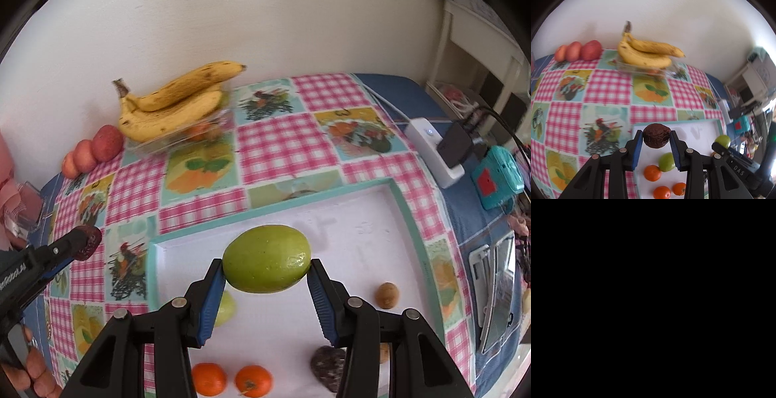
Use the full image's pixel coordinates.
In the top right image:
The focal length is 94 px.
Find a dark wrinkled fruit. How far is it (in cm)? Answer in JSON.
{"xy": [656, 135], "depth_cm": 11.1}
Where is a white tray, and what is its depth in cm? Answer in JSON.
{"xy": [699, 131], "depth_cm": 26.2}
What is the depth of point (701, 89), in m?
0.371
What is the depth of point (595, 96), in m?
0.201
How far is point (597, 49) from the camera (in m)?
0.225
